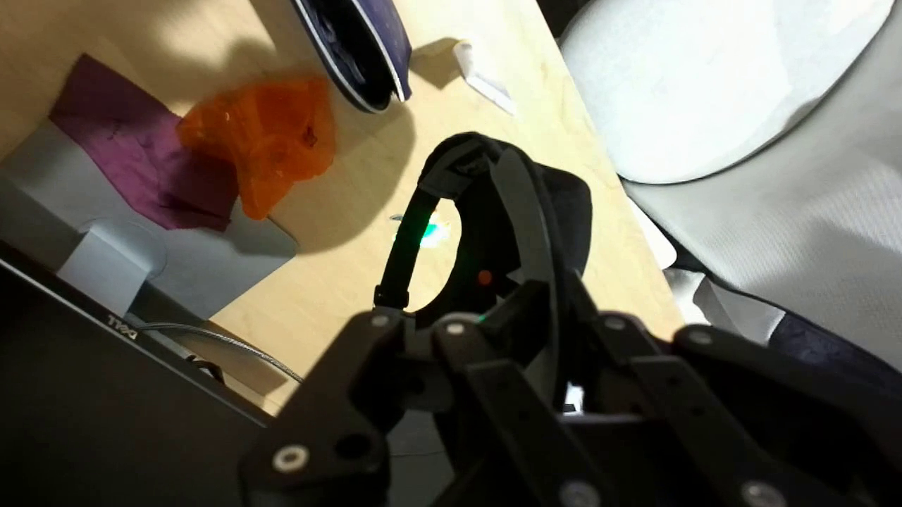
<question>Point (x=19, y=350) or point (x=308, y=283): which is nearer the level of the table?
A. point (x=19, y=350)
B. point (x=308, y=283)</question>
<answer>B</answer>
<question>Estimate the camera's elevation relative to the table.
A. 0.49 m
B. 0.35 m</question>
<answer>A</answer>
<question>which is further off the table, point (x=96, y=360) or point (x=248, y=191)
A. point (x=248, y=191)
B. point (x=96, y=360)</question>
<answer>B</answer>
